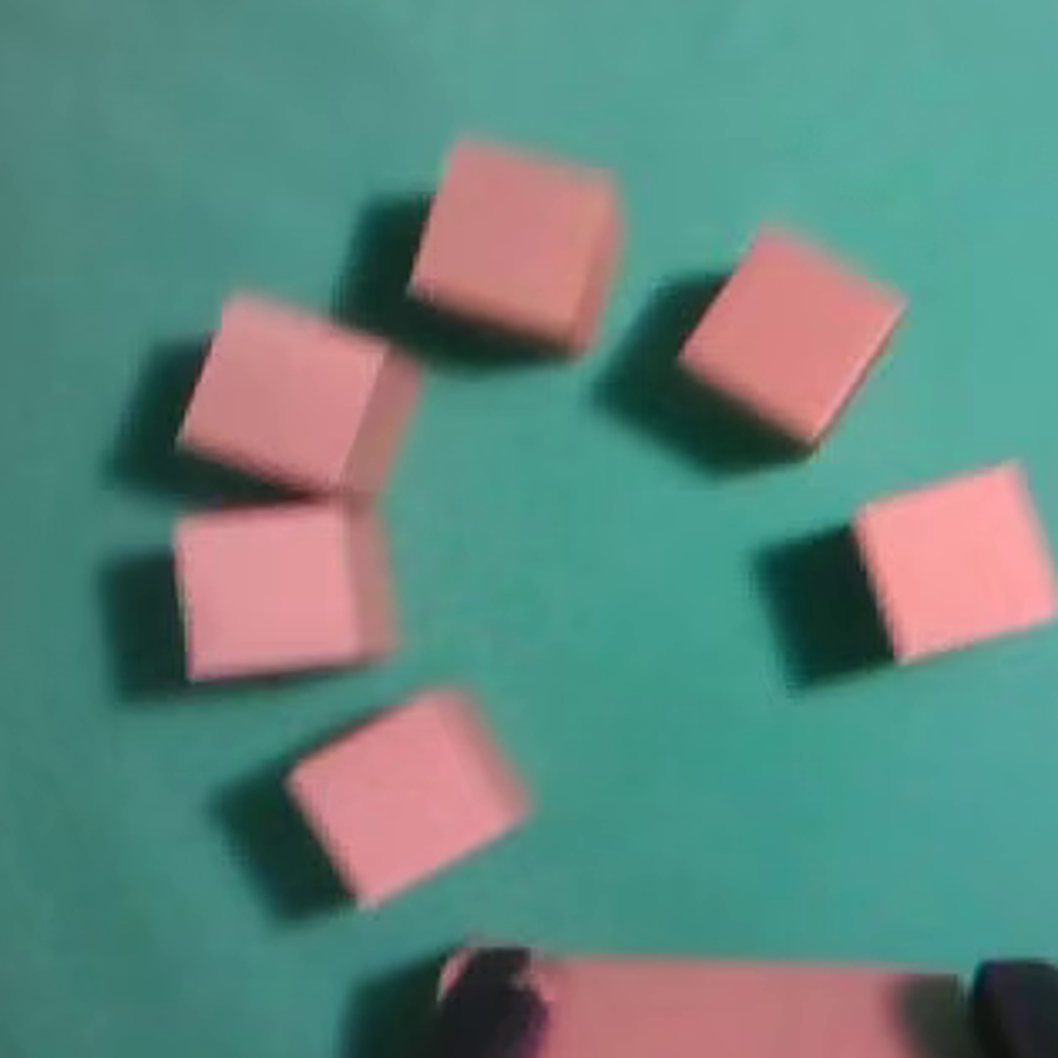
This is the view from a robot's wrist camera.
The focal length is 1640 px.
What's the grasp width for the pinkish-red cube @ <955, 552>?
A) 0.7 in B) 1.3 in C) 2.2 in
B
